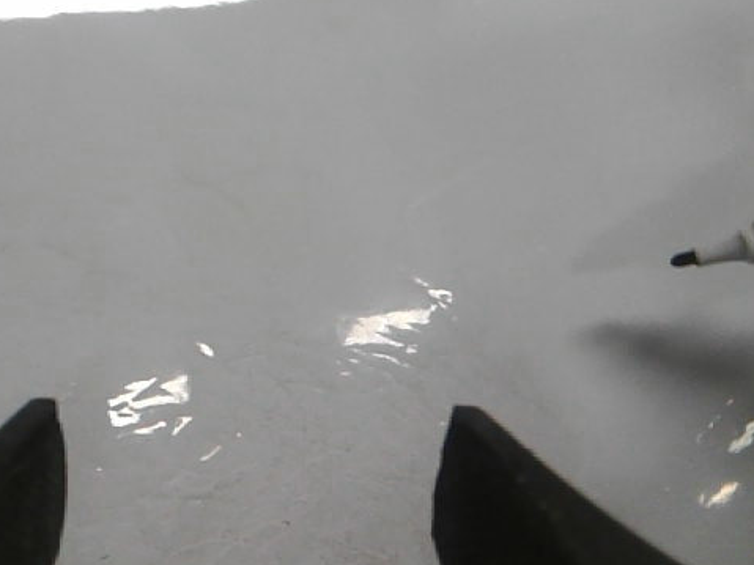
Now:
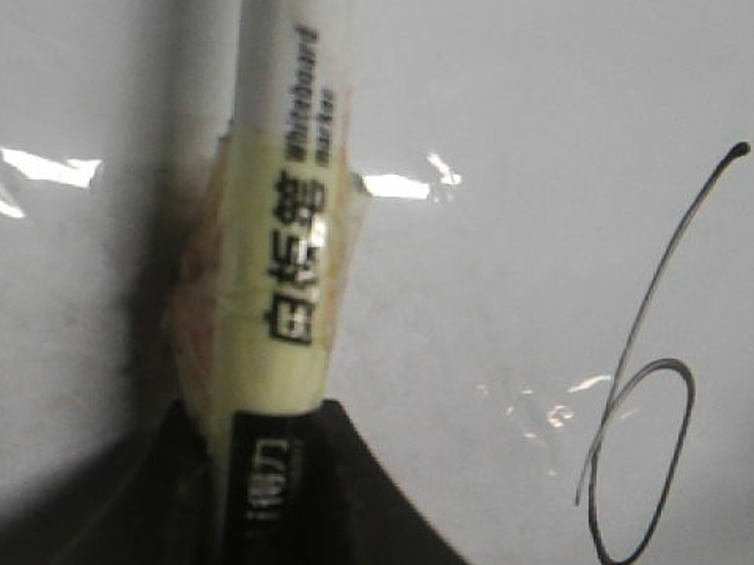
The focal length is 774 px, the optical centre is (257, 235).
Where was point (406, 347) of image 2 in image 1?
[470, 373]
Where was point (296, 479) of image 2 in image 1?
on the gripper
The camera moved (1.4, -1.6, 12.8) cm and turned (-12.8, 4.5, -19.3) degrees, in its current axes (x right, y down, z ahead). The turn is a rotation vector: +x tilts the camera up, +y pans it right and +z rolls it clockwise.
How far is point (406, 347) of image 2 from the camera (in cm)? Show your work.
Same point in image 1: (470, 373)
Lens distortion: small
With the camera's turn undone = (470, 373) rotated by (12.8, -4.5, 19.3) degrees = (376, 251)
Parallax in y = 251 − 347 = -96 px
Pixels from centre = 251 − 235 = 16 px
Depth = (focal length × move down − pixels from centre × move ahead) / parallax = (774 × (-1.6) − 16 × 12.8) / (-96) = (-1238.4 − 204.8) / (-96) = -1443.2 / (-96) = 15.0 cm
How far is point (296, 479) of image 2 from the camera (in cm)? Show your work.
Same point in image 1: it moves with the camera, so can't triangulate
Depth ≈ 9.1 cm
